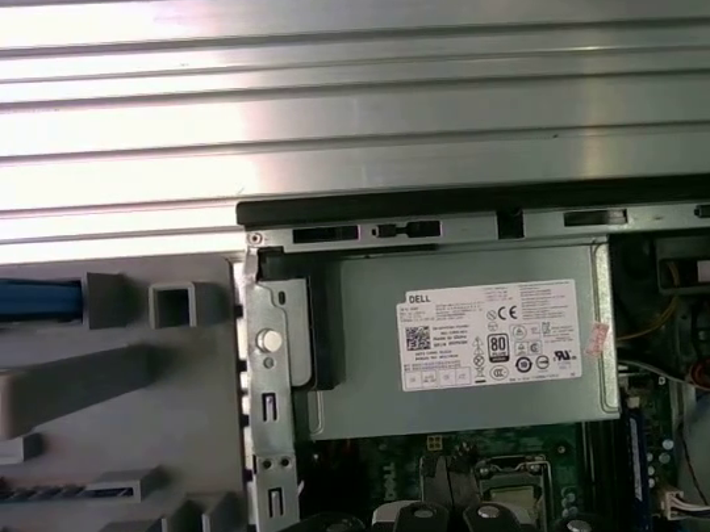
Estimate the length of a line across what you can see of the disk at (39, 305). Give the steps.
True span ≈ 2.4 cm
Opposite edges: (39, 280), (39, 321)
Span in pixels = 321 - 280 = 41 px
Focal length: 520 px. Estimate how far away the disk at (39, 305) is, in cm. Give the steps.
Depth = focal length × true span / span in pixels = 520 × 2.4 / 41 = 30.4 cm
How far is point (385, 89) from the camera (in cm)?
38.5
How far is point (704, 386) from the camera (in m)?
0.340
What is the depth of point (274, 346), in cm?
20.9
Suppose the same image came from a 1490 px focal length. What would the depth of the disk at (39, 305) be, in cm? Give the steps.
Depth = focal length × true span / span in pixels = 1490 × 2.4 / 41 = 87.2 cm
